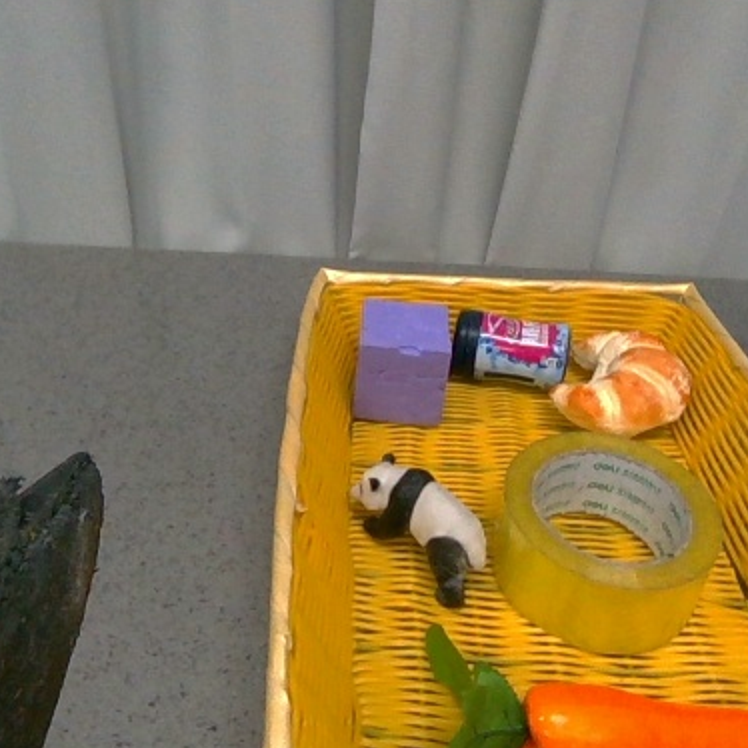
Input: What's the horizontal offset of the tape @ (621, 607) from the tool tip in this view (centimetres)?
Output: Close to 11.5 centimetres right.
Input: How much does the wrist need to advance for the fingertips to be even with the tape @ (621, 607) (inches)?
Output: Approximately 7.1 inches.
